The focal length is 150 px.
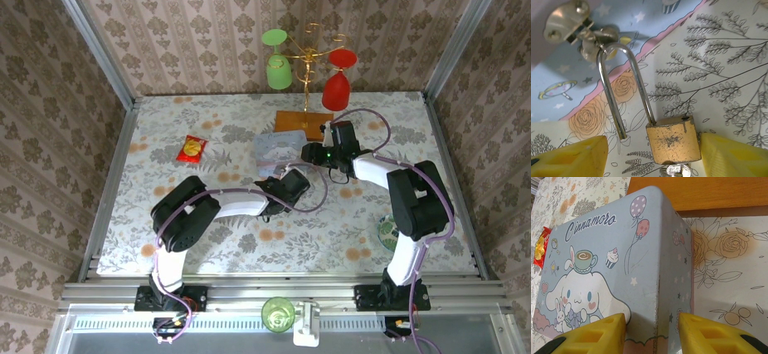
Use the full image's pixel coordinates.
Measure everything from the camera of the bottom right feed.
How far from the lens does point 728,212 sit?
135mm

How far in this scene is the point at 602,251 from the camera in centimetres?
11.4

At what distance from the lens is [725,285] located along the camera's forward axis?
5.19 inches

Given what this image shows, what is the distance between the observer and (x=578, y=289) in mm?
123

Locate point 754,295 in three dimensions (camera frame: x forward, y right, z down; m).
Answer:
(0.118, 0.086, 0.025)

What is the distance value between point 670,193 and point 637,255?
0.108 metres

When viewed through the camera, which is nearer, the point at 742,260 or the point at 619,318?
the point at 619,318

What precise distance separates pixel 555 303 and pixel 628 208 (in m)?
0.117

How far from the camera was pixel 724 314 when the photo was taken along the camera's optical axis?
0.420 ft

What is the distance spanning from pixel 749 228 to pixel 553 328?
20.5 centimetres

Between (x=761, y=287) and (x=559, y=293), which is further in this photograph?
(x=559, y=293)

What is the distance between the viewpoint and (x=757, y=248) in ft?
0.404

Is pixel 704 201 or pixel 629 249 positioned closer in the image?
pixel 629 249

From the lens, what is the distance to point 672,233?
4.11 inches

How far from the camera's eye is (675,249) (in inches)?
4.17

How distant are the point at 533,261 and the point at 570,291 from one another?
0.402 meters

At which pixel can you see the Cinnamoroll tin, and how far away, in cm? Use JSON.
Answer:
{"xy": [605, 261], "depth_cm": 11.0}

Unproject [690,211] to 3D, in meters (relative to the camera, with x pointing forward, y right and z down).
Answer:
(0.151, 0.042, -0.056)
